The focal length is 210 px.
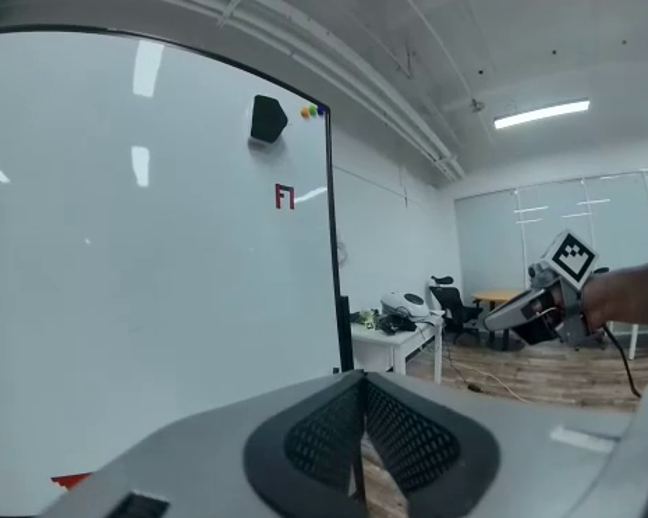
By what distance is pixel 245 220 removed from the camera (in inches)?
16.32

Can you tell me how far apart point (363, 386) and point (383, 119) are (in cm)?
231.6

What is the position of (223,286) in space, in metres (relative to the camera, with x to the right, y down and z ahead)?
(-0.185, 0.048, 0.376)

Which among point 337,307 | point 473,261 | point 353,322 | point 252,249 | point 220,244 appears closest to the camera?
point 220,244

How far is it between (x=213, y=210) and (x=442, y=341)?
3322 mm

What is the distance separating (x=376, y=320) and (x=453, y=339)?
2.11 metres

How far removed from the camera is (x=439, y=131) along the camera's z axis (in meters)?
2.51

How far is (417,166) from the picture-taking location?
292.3cm

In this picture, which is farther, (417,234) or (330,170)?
(417,234)

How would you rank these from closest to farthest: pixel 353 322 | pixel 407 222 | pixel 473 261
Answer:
pixel 353 322
pixel 407 222
pixel 473 261

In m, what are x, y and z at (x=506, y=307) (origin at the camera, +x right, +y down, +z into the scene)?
(0.275, 0.072, 0.243)

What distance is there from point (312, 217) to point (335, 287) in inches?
7.44

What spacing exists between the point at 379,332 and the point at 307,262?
1.13m

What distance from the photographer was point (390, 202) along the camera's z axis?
7.740 ft

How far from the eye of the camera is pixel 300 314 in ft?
1.57

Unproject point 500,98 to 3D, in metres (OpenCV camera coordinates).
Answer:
(2.023, -2.007, 1.640)

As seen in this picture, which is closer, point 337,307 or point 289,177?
point 289,177

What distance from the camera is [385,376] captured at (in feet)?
0.30

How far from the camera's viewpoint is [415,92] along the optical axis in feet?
6.35

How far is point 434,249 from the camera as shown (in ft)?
9.71

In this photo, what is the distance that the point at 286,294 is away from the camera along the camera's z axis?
46.1 centimetres

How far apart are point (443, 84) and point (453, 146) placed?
1.24 m

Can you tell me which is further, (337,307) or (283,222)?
(337,307)
